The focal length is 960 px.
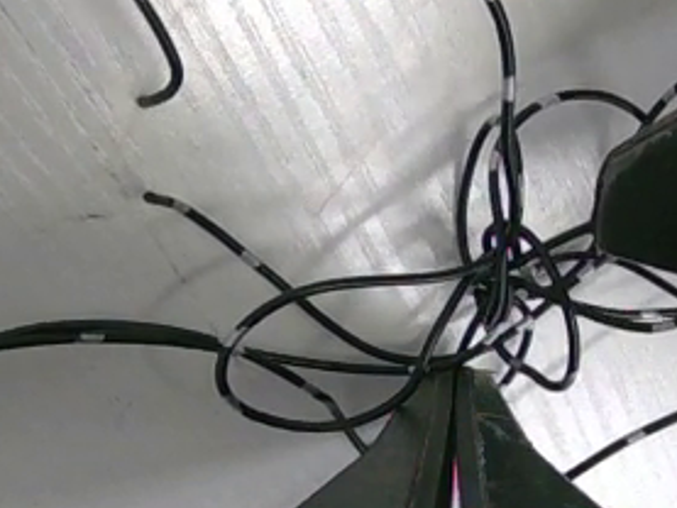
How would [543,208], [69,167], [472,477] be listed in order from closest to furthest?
[472,477]
[69,167]
[543,208]

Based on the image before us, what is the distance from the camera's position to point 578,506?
89 mm

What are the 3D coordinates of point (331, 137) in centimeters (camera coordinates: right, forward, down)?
(-0.1, 13.7, -1.6)

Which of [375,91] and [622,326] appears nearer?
[375,91]

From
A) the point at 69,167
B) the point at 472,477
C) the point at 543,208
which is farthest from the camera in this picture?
the point at 543,208

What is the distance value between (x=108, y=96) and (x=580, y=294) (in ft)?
0.257

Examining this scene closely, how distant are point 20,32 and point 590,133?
8.2cm

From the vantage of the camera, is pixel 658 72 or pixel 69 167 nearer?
pixel 69 167

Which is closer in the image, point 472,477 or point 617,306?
point 472,477

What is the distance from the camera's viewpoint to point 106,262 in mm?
133

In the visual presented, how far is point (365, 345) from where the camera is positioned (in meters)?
0.146

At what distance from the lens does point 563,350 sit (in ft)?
0.513

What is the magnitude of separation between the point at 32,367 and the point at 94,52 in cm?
4.2

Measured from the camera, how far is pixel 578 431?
0.161 m

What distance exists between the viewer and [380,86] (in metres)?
0.137

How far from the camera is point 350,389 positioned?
147 millimetres

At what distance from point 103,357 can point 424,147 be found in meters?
0.054

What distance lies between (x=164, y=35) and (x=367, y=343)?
0.053m

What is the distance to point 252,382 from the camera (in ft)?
0.467

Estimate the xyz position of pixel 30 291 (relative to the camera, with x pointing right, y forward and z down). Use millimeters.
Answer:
(-40, 131, 5)

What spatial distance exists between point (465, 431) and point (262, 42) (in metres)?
0.058

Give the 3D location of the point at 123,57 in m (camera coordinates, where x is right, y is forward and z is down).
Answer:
(-0.027, 0.127, -0.025)

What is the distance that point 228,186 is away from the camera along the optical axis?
13.5 cm
